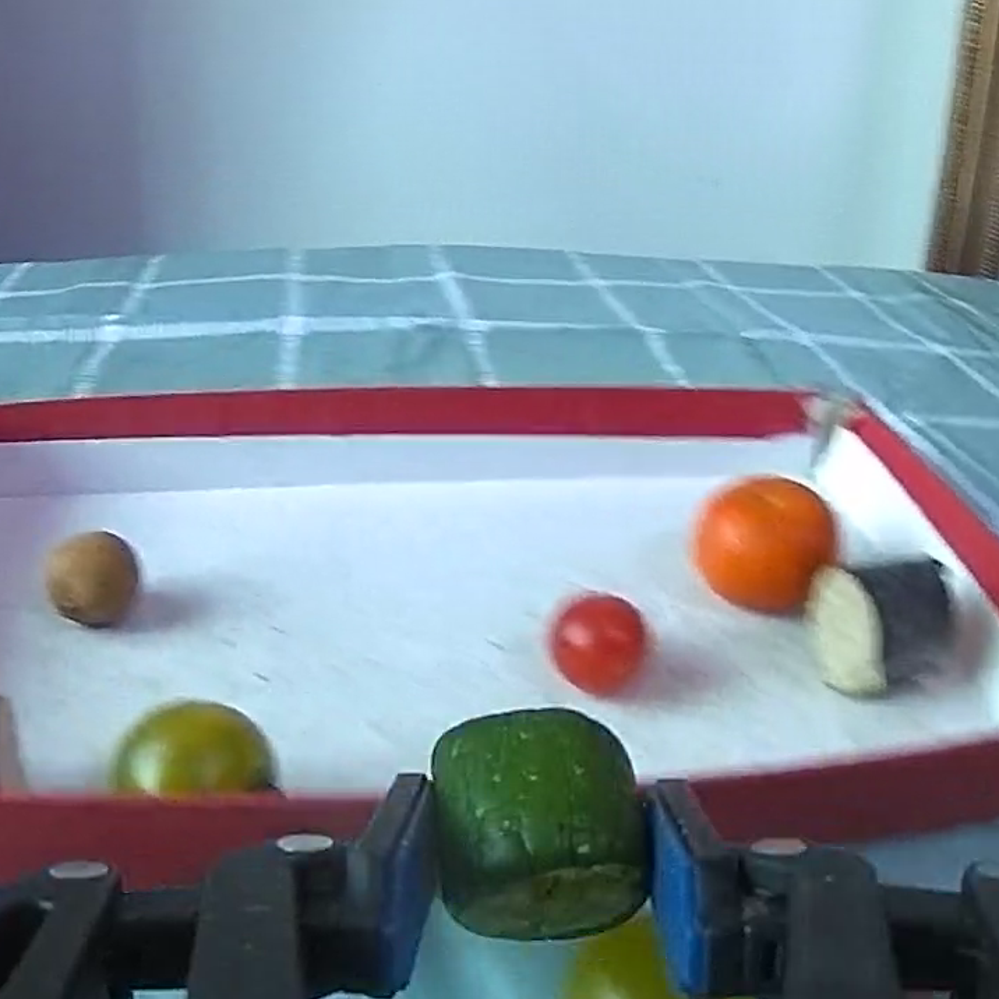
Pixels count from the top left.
* **depth to the red cherry tomato near [599, 642] (inches):** 10.2
* **the green tomato near [194, 749] distance from viewpoint (inches):** 7.6
* **the red cherry tomato near [599, 642] width estimate (inches):** 1.0
* **the green cucumber chunk compared to the tray, nearer:** green cucumber chunk
* **the brown longan distance from lens (inches):** 10.2
